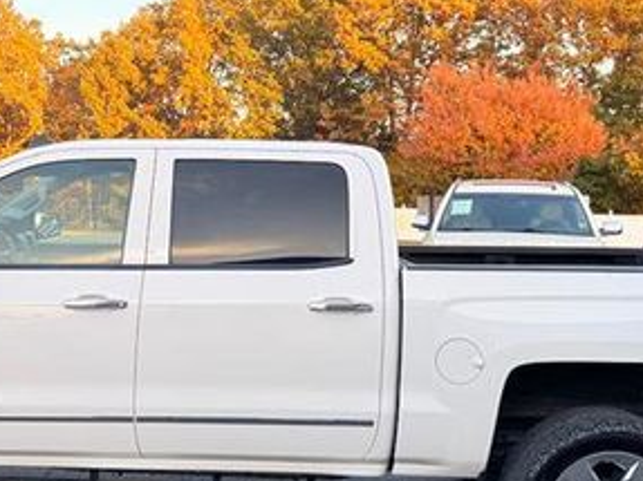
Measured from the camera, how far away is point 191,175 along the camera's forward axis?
456cm

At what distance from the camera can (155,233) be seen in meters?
4.46

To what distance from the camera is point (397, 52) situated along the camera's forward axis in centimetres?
3965

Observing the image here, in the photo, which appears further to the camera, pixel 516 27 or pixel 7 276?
pixel 516 27

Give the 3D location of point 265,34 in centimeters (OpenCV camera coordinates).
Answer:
(-216, -787, 4068)

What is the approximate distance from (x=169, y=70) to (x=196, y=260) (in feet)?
100

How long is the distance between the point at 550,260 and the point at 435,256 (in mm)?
603

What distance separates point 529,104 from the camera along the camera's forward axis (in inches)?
1088

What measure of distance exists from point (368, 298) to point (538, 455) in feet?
3.07

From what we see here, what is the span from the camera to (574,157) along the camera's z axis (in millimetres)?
27383

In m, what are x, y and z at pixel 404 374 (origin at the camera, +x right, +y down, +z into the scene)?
(0.33, 0.55, 4.38)

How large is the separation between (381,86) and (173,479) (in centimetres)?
3661

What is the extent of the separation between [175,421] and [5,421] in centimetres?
72

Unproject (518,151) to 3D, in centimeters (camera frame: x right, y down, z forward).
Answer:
(497, -228, 2769)

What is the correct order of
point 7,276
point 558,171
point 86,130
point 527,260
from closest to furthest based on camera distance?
point 7,276, point 527,260, point 558,171, point 86,130

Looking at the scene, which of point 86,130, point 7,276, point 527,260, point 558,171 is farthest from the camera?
point 86,130

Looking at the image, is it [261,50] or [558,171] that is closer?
[558,171]

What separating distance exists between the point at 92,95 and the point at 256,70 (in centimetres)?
620

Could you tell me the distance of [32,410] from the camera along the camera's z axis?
4.34 meters

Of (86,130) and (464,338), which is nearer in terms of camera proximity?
(464,338)

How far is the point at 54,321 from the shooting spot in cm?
432

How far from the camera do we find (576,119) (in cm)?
2751

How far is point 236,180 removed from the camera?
15.0 feet
